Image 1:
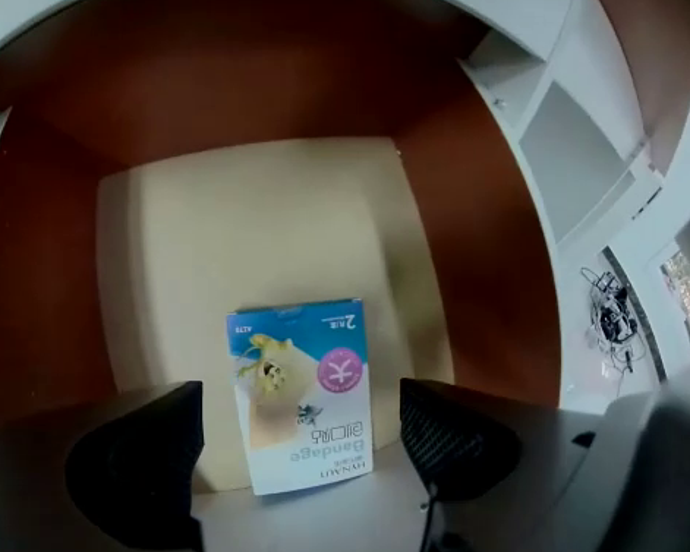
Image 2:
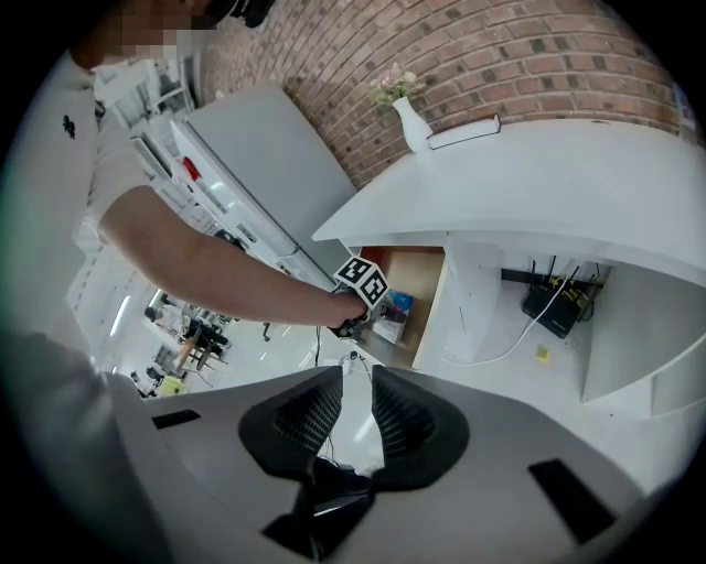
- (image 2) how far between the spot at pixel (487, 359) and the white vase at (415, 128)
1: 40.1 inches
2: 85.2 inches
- 1: 40.1 inches
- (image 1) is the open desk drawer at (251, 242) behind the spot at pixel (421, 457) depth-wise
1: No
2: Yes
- 2: Yes
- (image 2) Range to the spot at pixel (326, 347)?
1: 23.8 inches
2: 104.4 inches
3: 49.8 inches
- 3: 49.8 inches
